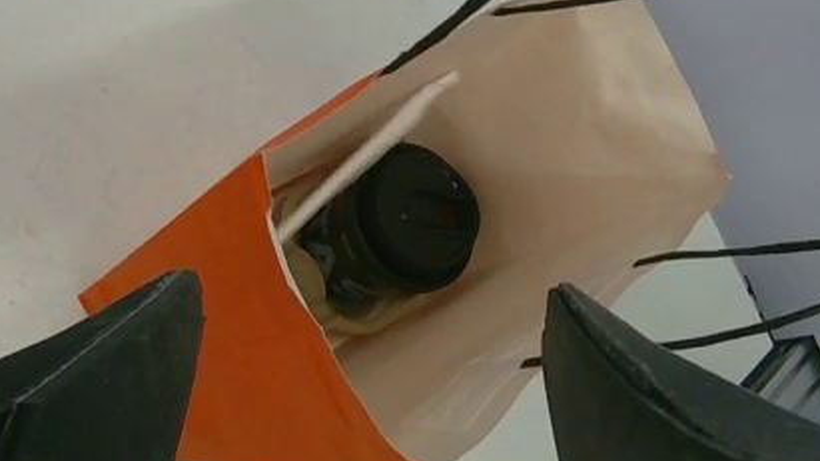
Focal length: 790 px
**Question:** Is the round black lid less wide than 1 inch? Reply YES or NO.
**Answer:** NO

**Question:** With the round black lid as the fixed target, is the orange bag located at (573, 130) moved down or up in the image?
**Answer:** Down

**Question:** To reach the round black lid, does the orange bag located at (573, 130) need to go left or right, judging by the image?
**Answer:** Left

